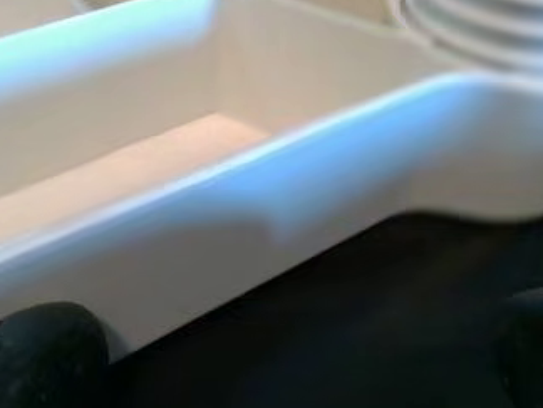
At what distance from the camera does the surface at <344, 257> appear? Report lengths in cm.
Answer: The surface at <344, 257> sits about 13.7 cm away.
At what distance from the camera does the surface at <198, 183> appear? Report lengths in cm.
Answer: The surface at <198, 183> sits about 9.2 cm away.
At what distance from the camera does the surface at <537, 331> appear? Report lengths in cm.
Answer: The surface at <537, 331> sits about 9.0 cm away.
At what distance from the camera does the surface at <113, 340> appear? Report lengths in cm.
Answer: The surface at <113, 340> sits about 10.0 cm away.
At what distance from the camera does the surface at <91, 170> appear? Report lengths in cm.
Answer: The surface at <91, 170> sits about 14.7 cm away.
